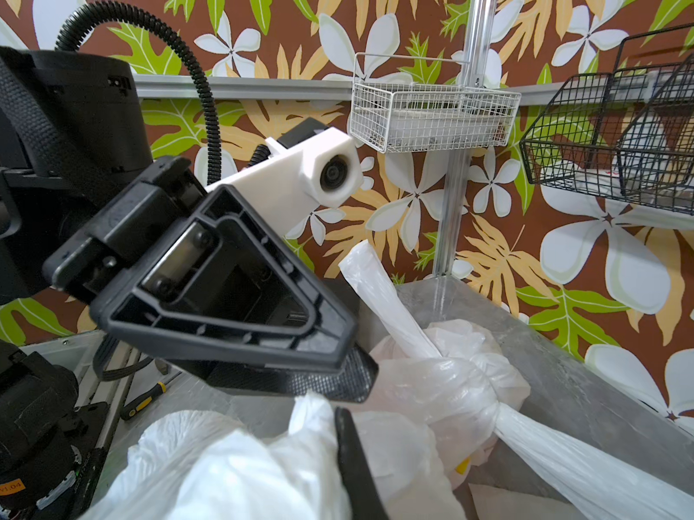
(1) For my depth test, please say which of the surface at (450, 331) and the knot @ (480, 382) is the farther object. Reply in plain English.
Solution: Probably the surface at (450, 331).
(2) What depth does the camera see the surface at (434, 80) at (inches)? Round it. Reply in plain English.
Solution: 25 inches, roughly.
(3) Tell me which of the surface at (622, 40) and the surface at (397, 319) sits nearer to the lens. Reply in plain English.
Solution: Pretty sure it's the surface at (397, 319).
(4) Please estimate how far the surface at (450, 331) lies from the knot @ (480, 382). Measure in inches. Round it. Reply in plain English.
Solution: roughly 3 inches
